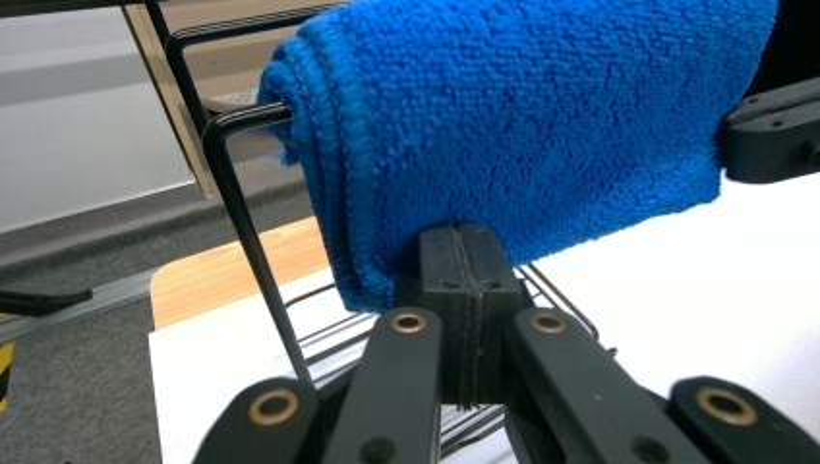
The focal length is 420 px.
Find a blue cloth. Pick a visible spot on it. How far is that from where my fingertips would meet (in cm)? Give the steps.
Where the fingertips would meet: at (446, 260), depth ~ 11.4 cm
Blue cloth: at (513, 115), depth ~ 11.2 cm
Forward = object depth - fingertip depth = 11.2 - 11.4 = -0.2 cm
Right of the fingertips ~ 1.8 cm
Down from the fingertips ~ -3.9 cm
Total distance = sqrt(forward**2 + right**2 + down**2) = sqrt((-0.2)**2 + 1.8**2 + (-3.9)**2) = 4.3 cm
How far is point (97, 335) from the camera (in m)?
1.019
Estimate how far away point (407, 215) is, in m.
0.111
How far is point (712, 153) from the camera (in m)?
0.149
